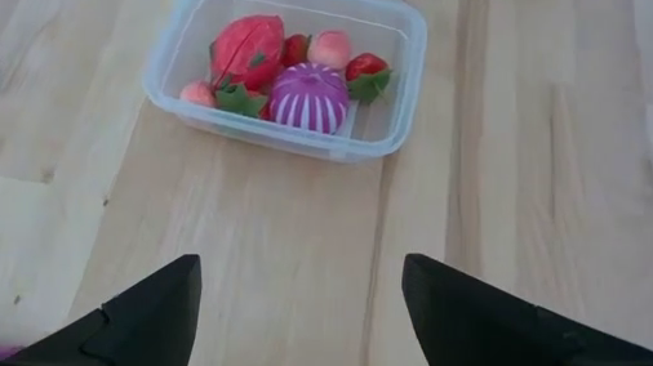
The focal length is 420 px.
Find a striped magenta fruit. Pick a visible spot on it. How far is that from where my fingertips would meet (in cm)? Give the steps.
Where the fingertips would meet: at (305, 276), depth ≈ 11.0 cm
Striped magenta fruit: at (307, 98), depth ≈ 27.1 cm
Forward = object depth - fingertip depth = 27.1 - 11.0 = 16.1 cm
Right of the fingertips ≈ 1.7 cm
Down from the fingertips ≈ -8.7 cm
Straight-line distance = √(forward² + right² + down²) = √(16.1² + 1.7² + (-8.7)²) = 18.4 cm
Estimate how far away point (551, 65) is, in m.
0.327
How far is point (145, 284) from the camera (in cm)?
8.6
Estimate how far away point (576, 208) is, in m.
0.285
